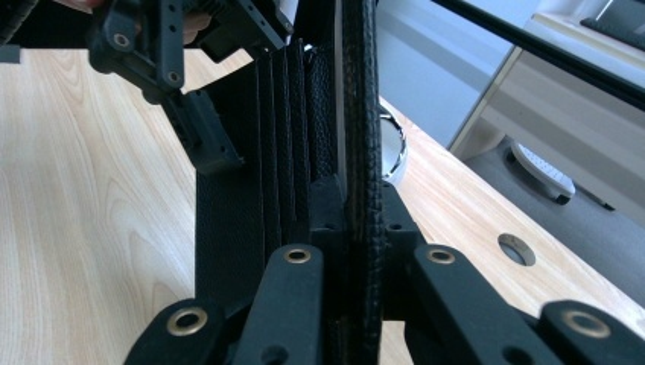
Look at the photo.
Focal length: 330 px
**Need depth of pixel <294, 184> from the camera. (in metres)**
0.156 meters

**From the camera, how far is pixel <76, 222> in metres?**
0.280 meters

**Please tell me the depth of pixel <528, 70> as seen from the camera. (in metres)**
1.197 meters

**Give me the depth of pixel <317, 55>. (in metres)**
0.159 meters

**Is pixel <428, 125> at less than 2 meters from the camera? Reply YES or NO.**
YES

